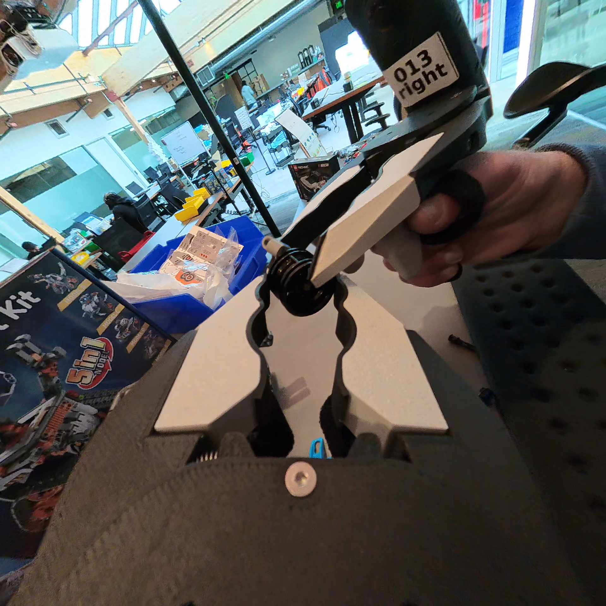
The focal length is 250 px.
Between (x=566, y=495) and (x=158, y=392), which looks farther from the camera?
(x=566, y=495)

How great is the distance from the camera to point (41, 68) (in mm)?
3051

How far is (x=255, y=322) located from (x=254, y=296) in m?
0.017

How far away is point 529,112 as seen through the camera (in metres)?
0.354

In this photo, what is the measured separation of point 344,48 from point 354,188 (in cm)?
648.0

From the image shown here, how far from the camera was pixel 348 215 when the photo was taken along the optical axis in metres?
0.117

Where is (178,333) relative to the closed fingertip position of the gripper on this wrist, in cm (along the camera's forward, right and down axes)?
(34.5, -24.3, 7.5)

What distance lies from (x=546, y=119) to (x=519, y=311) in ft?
1.060

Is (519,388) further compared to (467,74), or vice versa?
(519,388)

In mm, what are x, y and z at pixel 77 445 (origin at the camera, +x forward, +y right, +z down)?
(286, -253, 161)

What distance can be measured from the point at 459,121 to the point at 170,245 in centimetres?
62.1

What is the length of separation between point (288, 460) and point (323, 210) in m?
0.143

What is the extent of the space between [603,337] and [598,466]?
0.322 feet

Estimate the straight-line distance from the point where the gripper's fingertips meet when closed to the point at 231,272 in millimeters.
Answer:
279

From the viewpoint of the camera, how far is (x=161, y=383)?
0.239 ft

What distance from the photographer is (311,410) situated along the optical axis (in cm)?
27.3

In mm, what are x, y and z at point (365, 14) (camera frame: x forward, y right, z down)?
(146, 36, -165)

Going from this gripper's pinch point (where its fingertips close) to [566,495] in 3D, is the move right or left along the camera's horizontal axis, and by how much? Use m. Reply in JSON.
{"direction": "right", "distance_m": 0.155}

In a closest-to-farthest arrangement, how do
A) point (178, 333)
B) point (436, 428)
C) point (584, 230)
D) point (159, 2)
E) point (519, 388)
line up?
point (436, 428) → point (584, 230) → point (519, 388) → point (178, 333) → point (159, 2)

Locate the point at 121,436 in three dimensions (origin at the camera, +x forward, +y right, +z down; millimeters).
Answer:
(60, -43, 32)

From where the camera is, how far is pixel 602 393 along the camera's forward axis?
0.173m

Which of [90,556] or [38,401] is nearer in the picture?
[90,556]

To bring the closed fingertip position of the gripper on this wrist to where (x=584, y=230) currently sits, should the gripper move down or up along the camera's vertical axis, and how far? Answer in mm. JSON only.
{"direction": "up", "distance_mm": 34}

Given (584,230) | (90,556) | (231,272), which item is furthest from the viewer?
(231,272)

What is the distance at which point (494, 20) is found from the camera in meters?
3.061

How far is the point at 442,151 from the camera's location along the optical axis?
0.115 metres

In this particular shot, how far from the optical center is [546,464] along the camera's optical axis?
6.38 inches
